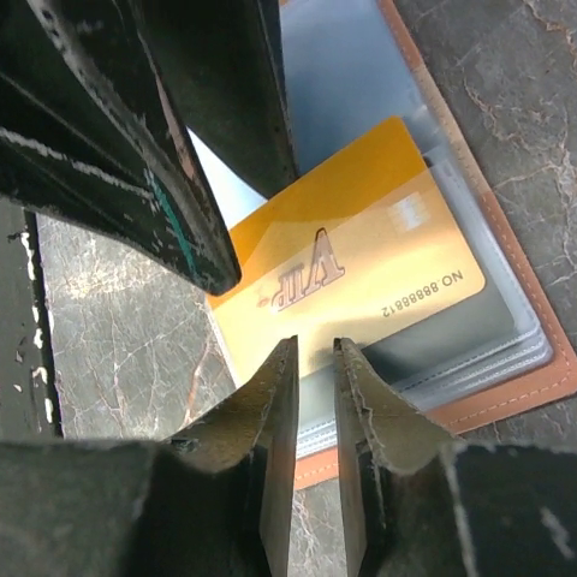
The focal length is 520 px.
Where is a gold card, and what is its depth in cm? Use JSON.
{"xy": [356, 259], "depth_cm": 15.1}
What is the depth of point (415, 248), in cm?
14.4
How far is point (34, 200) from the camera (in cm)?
12.3
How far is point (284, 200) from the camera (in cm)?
16.0
